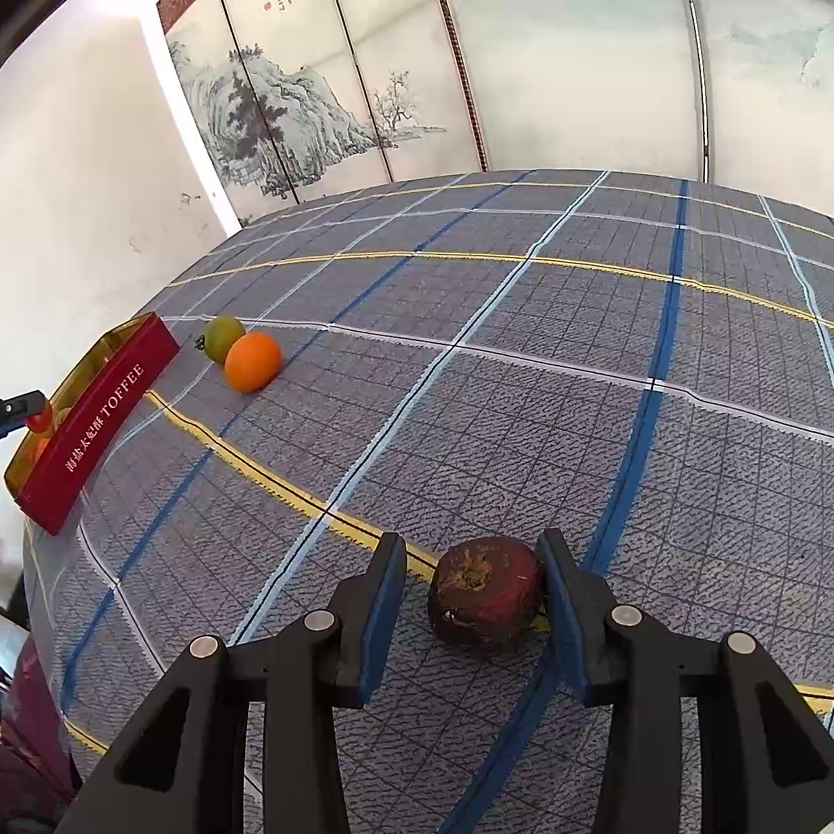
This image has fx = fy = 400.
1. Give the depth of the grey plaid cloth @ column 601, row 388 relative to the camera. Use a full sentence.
The camera sees the grey plaid cloth @ column 601, row 388 at a depth of 17.0 cm.
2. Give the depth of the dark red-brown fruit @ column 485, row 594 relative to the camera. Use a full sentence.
The camera sees the dark red-brown fruit @ column 485, row 594 at a depth of 9.4 cm.
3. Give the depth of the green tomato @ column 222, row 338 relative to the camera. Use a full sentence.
The camera sees the green tomato @ column 222, row 338 at a depth of 24.7 cm.
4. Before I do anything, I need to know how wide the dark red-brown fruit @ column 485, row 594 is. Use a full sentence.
The dark red-brown fruit @ column 485, row 594 has a width of 2.9 cm.
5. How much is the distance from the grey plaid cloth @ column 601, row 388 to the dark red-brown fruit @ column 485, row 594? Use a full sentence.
The distance separating the grey plaid cloth @ column 601, row 388 and the dark red-brown fruit @ column 485, row 594 is roughly 11.2 cm.
